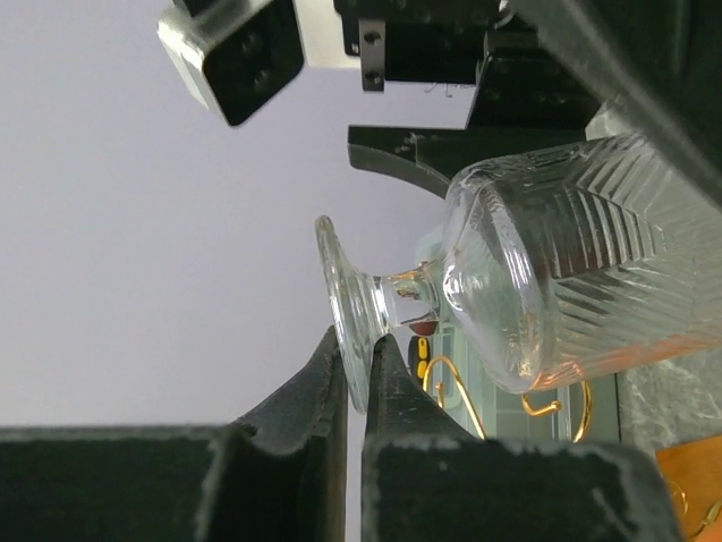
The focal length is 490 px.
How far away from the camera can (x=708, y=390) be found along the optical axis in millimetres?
502

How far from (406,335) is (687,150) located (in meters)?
0.672

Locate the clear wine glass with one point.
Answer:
(611, 265)

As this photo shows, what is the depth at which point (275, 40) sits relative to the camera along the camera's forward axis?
6.98 inches

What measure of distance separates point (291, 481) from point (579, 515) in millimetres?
28

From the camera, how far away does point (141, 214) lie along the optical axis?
70.7cm

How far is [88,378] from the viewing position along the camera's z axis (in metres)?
0.653

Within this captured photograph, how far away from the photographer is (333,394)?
9.1 cm

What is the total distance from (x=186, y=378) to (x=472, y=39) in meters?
0.622

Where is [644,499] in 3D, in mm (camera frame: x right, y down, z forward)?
(18, 15, 30)

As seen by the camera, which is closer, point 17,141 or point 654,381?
point 654,381

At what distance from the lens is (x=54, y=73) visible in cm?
71.3

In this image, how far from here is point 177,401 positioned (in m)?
0.673

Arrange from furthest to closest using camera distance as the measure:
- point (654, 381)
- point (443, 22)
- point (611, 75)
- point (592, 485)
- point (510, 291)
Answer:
1. point (654, 381)
2. point (443, 22)
3. point (510, 291)
4. point (611, 75)
5. point (592, 485)

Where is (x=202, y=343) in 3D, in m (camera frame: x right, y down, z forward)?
(-0.221, 0.101, 0.696)

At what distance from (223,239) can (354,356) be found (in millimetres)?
651

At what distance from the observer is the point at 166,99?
746 mm

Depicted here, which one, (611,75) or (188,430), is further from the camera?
(611,75)
